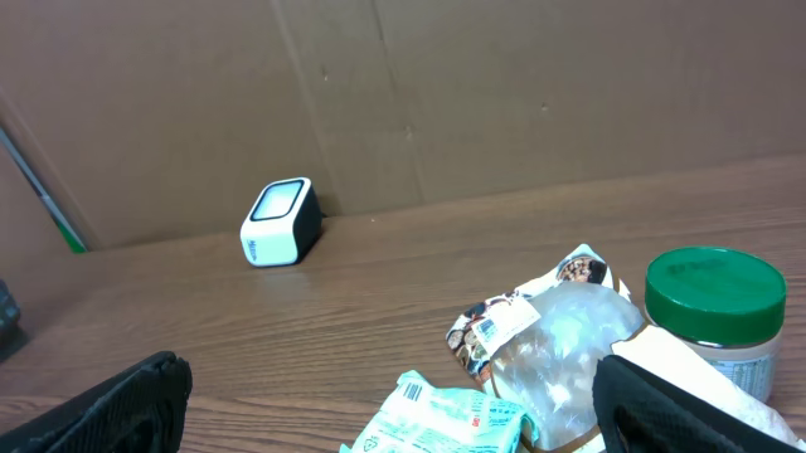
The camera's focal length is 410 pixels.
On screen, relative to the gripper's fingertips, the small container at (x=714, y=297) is higher.
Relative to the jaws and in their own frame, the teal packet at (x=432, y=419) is 0.02 meters to the right, 0.16 meters down and 0.12 meters forward.
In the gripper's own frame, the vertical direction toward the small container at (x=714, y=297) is down.
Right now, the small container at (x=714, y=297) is 0.22 meters from the gripper tips.
